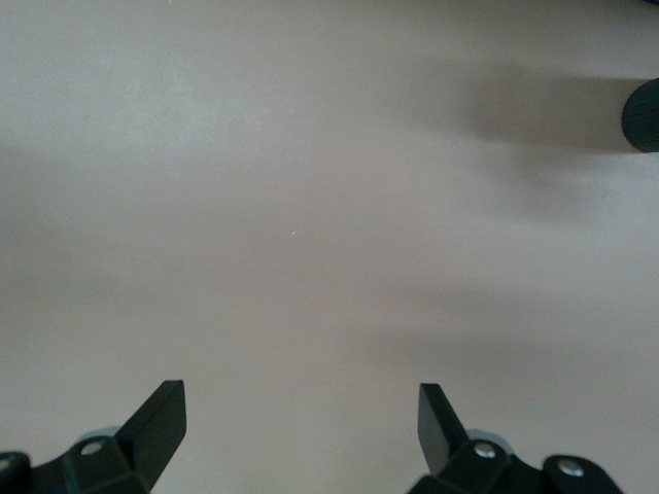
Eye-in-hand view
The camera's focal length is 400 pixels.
Query: How much distance lies between the spot at x=551, y=327 and the spot at x=442, y=346, point to point, in cm?
Result: 16.4
Query: What's the camera's distance to the spot at x=442, y=346, in cm?
Result: 59.1
Query: Depth reading at the spot at x=157, y=153, in cm?
Result: 54.6
Query: What depth would a depth sensor at the camera report for the spot at x=371, y=18, in cm?
Result: 51.8
Query: What's the depth to the spot at x=551, y=327, in cm?
Result: 58.6
Query: what is distance of the spot at x=47, y=322 to the camera
[cm]
Result: 58.6
Query: I need to know if the spot at x=323, y=102 is closer than 72 cm to the camera.
Result: Yep
